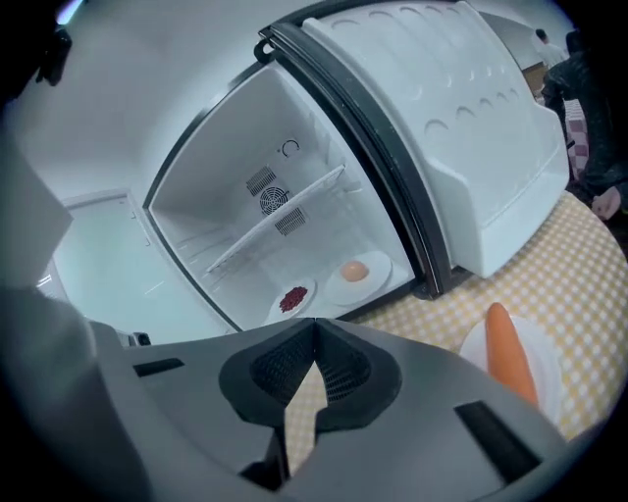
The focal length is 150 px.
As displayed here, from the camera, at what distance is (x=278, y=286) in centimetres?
49.3

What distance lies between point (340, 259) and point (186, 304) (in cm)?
148.0

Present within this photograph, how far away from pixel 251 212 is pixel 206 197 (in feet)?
0.457

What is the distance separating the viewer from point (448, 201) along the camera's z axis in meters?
0.118

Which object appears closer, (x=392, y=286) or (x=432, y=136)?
(x=432, y=136)

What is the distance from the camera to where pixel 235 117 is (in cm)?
19.2

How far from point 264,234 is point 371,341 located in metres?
0.435

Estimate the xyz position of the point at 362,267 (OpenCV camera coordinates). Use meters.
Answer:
(0.098, 0.043, 0.294)

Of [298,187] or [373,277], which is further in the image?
[298,187]

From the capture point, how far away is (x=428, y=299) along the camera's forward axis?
0.715ft

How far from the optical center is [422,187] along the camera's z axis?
132mm

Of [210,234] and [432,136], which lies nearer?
[432,136]

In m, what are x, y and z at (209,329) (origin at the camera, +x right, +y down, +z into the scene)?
(-0.993, 0.788, 1.115)

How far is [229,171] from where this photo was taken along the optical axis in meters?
0.334

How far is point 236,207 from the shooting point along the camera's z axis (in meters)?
0.422

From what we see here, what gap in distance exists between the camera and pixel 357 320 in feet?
0.958

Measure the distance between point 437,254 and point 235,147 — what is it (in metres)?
0.419

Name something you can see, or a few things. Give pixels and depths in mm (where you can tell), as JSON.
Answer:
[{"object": "carrot", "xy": [509, 358]}, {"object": "egg", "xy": [355, 272], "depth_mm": 295}, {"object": "fridge door", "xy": [462, 136]}]
